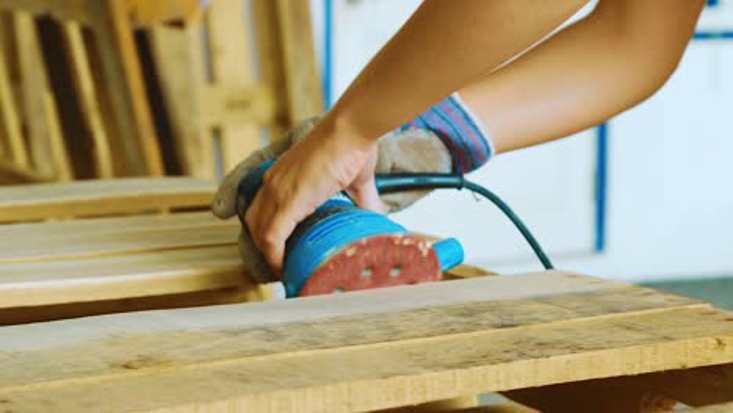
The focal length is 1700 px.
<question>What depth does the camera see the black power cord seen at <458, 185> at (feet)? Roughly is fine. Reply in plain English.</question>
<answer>The black power cord seen at <458, 185> has a depth from the camera of 5 ft.</answer>
